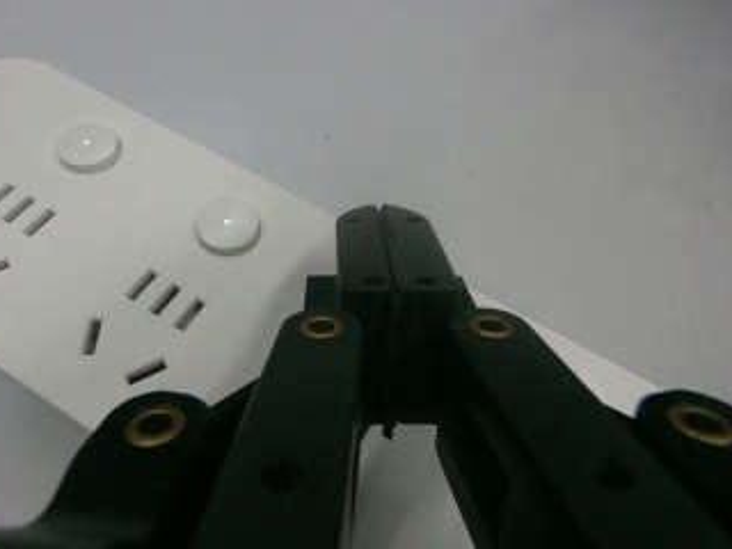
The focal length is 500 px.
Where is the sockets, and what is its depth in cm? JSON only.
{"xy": [156, 321], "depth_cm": 10.2}
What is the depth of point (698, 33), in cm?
22.7
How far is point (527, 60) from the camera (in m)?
0.21
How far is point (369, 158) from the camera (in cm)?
17.0
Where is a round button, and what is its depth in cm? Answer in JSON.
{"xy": [227, 225], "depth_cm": 11.3}
